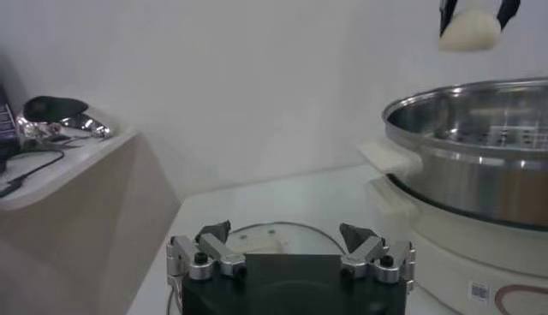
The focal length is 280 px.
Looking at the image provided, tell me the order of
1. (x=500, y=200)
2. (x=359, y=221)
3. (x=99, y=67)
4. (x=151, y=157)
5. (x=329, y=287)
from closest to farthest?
(x=329, y=287) < (x=500, y=200) < (x=359, y=221) < (x=99, y=67) < (x=151, y=157)

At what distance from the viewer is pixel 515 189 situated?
233mm

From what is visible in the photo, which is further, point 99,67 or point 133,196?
point 133,196

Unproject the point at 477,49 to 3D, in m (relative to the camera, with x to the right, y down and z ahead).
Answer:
(0.253, -0.136, 0.349)

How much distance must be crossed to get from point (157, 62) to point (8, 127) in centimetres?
36.5

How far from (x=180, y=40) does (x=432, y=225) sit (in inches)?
23.24

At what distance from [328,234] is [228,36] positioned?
46.2 cm

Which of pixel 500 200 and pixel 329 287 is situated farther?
pixel 500 200

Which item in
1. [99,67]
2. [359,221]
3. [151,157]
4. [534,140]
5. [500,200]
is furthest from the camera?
[151,157]

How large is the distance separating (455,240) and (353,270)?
214mm

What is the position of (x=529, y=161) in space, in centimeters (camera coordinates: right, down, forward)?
(20.0, 0.2, 21.9)

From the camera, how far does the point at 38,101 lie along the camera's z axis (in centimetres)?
59.8

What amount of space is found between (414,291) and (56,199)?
868 millimetres

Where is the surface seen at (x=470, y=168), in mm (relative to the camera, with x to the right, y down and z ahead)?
(175, 9, 250)

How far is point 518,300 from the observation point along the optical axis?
0.274 metres

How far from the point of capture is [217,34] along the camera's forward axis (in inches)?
24.05

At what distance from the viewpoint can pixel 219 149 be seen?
2.337 feet

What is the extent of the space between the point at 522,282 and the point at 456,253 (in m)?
0.055

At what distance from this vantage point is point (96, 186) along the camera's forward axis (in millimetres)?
742

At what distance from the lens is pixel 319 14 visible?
60.1 cm

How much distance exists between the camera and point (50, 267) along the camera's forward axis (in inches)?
33.01

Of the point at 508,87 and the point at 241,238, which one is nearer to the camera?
the point at 508,87

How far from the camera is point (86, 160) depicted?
504mm
